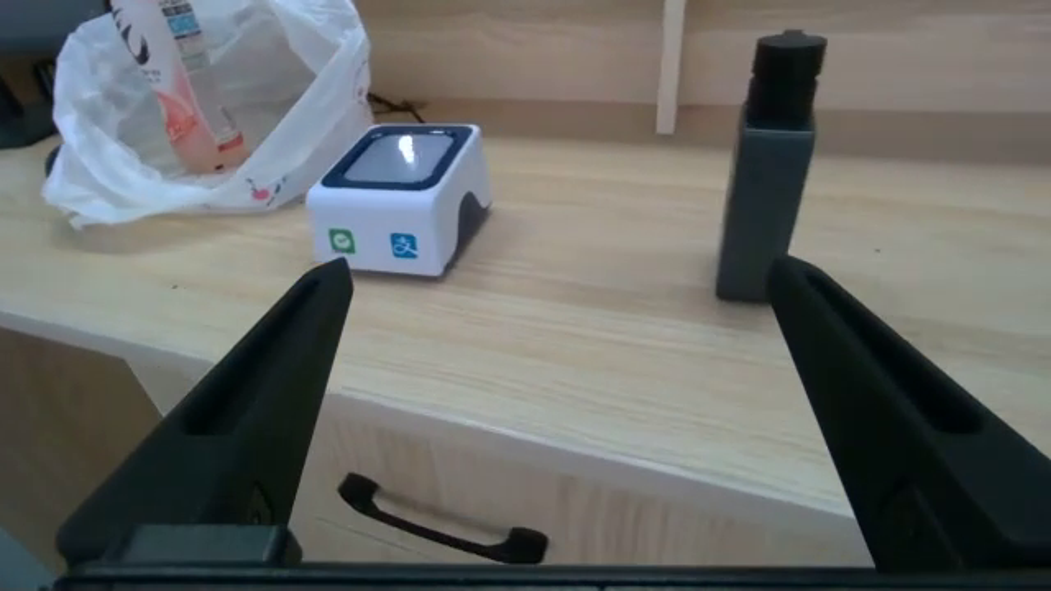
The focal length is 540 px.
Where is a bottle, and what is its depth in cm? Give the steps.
Location: (158, 27)
Endpoints: (154, 91), (210, 68)
Size in pixels = sqrt((210 - 154)**2 + (91 - 68)**2) = 61 px
Real size ~ 5.6 cm
Depth = focal length * real size / size in pixels = 540 * 5.6 / 61 = 49.6 cm
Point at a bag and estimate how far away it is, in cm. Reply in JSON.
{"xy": [286, 43], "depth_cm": 59.7}
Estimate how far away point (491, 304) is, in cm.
34.4
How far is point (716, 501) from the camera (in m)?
0.234
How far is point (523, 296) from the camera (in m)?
0.347
